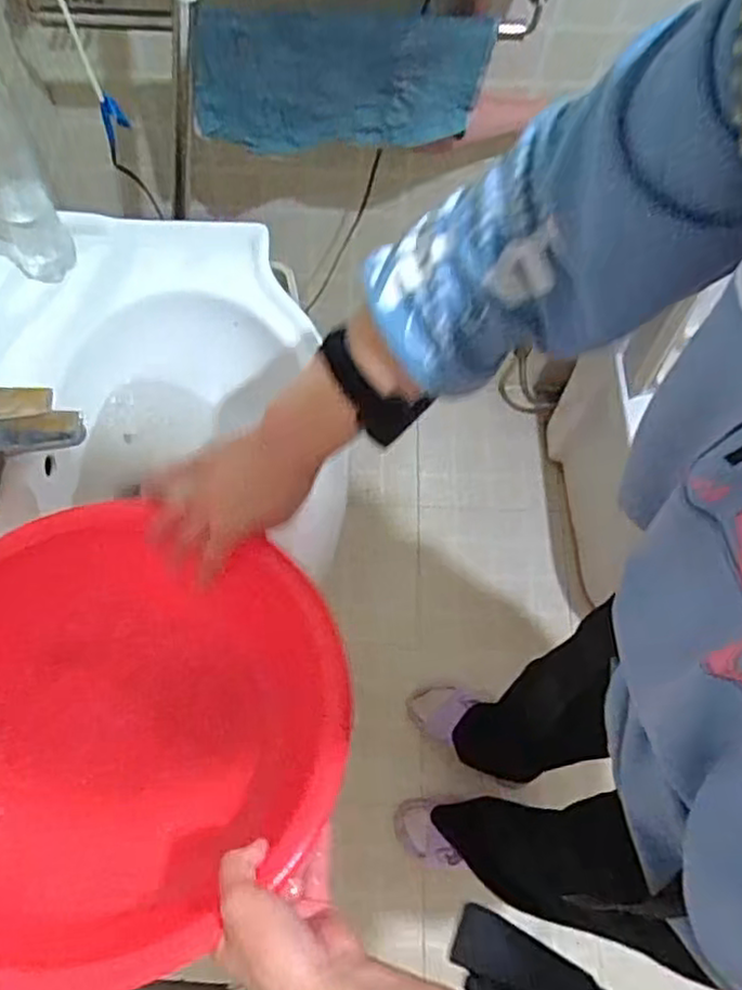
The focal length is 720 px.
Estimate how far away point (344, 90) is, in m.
0.844
